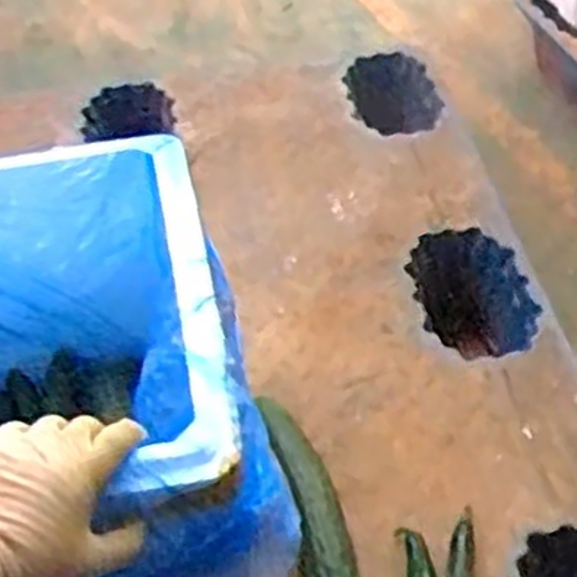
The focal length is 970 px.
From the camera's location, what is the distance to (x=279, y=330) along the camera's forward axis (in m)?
1.11

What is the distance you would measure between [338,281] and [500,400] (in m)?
0.24

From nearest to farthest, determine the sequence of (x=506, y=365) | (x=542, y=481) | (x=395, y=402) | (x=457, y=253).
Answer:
(x=542, y=481), (x=395, y=402), (x=506, y=365), (x=457, y=253)

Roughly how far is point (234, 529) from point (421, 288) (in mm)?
580

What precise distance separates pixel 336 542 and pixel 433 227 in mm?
516

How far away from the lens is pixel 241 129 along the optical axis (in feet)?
4.64

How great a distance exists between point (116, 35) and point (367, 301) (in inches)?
35.03

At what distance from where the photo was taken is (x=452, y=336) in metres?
1.12

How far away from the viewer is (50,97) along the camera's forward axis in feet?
4.94

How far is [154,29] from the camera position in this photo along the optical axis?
175.9cm

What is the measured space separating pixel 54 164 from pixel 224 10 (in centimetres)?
104.2

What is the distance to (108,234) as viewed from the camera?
3.031 feet

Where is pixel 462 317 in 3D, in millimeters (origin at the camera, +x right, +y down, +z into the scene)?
(205, 35, 1136)

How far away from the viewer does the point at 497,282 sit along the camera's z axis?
118.1 cm

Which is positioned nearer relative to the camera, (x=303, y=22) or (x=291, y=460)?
(x=291, y=460)

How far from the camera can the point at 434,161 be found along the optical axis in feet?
4.44

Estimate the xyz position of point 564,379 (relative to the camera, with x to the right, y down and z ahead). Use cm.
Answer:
(29.6, 9.7, 102.0)

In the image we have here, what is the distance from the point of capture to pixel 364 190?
1289mm

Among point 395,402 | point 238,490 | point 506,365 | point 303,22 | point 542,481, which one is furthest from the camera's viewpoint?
point 303,22

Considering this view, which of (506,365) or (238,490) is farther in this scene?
(506,365)

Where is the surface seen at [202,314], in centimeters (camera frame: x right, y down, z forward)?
(-6.3, 2.0, 72.4)

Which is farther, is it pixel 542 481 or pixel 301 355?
pixel 301 355

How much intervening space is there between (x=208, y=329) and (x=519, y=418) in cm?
42.5
